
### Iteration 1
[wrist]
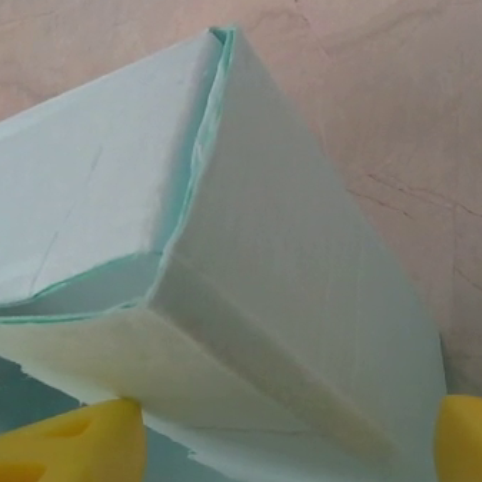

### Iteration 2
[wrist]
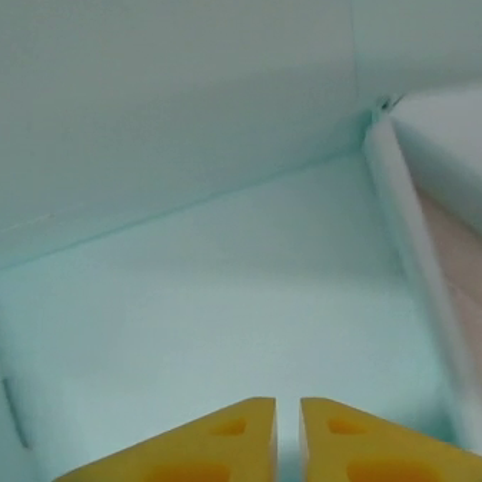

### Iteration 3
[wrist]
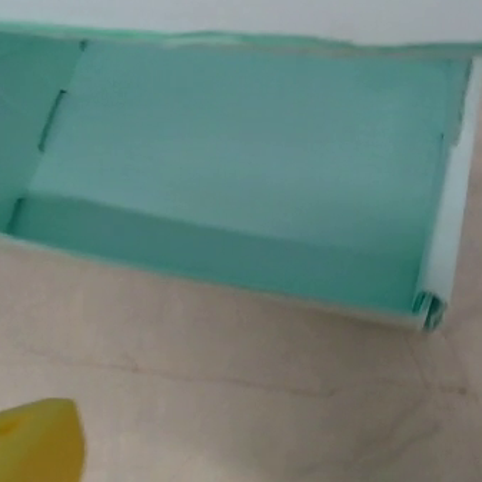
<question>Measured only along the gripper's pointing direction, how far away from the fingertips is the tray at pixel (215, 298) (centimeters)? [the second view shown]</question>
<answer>Approx. 9.1 cm.</answer>
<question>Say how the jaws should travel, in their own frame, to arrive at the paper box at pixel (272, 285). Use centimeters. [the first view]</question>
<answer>Travel 0.2 cm to the left, 2.8 cm up and 0.1 cm back.</answer>
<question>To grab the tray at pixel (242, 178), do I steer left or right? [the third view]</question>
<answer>Hmm, left.</answer>
